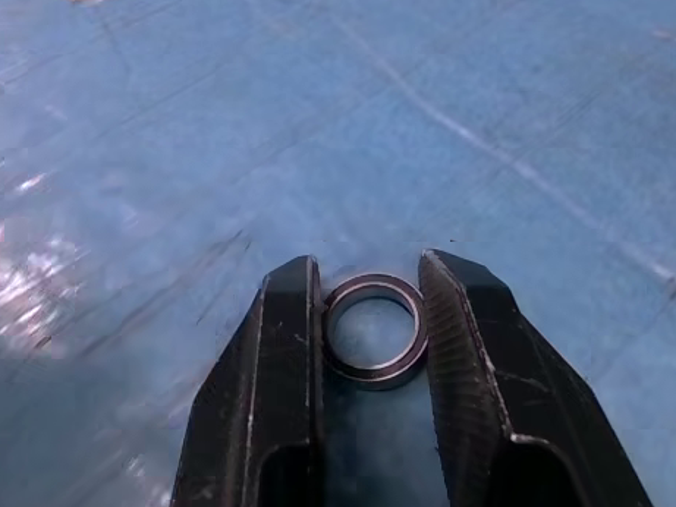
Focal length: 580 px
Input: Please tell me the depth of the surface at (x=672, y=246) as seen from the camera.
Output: Approximately 11.1 cm
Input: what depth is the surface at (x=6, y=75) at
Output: Approximately 15.0 cm
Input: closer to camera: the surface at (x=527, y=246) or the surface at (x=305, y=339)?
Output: The surface at (x=305, y=339)
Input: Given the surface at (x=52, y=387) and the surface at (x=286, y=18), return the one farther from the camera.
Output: The surface at (x=286, y=18)
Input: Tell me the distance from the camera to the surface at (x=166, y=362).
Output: Approximately 10.0 cm
